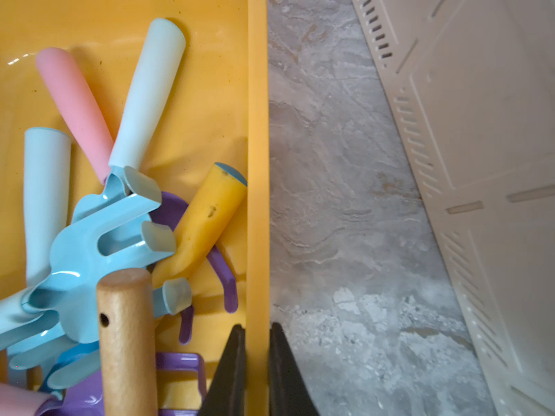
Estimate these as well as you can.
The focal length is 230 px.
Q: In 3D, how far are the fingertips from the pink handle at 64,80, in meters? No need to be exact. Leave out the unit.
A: 0.18
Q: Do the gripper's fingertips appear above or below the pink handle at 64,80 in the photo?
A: below
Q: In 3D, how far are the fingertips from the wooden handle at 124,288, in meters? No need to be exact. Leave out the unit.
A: 0.06
